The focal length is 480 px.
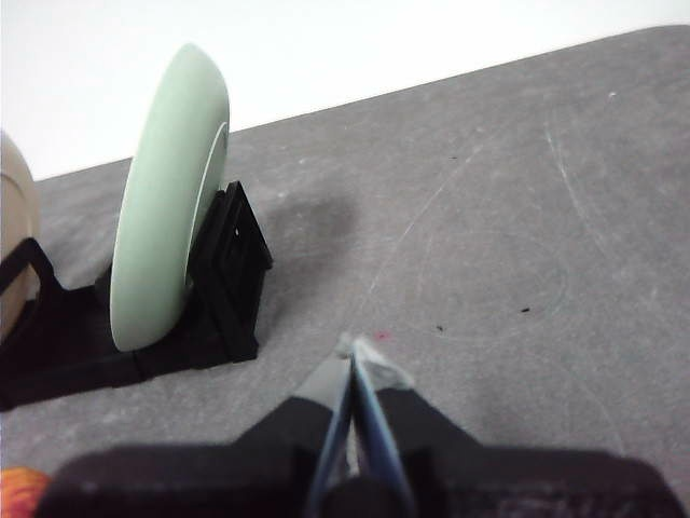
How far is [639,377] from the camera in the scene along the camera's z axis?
238 millimetres

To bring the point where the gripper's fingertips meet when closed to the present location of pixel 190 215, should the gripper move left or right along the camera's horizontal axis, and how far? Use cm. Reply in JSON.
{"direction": "left", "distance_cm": 8.6}

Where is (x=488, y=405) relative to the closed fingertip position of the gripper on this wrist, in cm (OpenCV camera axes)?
(6.8, 4.8, 11.1)

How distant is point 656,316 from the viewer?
0.266 m

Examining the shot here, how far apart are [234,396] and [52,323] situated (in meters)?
0.200

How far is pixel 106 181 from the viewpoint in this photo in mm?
688

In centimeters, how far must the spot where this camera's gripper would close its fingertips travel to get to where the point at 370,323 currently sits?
18.5

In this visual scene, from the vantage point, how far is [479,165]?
46.0 cm

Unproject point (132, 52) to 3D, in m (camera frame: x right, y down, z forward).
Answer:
(-0.308, -0.286, 0.680)

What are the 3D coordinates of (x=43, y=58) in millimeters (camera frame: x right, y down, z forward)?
(-434, -278, 681)

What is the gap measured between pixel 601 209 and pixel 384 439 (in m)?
0.331

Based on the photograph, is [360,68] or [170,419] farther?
[360,68]

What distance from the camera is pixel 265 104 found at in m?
0.724

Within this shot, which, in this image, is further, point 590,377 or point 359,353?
point 590,377

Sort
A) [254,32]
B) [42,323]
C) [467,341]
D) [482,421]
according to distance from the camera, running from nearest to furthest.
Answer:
[482,421] → [467,341] → [42,323] → [254,32]

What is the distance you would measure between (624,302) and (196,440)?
0.834ft

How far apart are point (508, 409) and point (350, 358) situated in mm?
156

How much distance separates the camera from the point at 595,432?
0.221 m

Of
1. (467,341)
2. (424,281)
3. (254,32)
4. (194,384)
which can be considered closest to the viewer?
(467,341)

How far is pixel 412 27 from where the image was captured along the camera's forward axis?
0.671 m

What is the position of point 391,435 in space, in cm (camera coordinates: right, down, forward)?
(0.6, 3.0, 8.2)

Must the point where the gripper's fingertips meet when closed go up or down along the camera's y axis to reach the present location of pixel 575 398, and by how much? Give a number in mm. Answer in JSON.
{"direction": "down", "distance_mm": 43}

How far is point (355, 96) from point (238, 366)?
1.693 feet

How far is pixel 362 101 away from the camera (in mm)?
714

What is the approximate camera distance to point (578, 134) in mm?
463

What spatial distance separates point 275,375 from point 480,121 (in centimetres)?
38.4
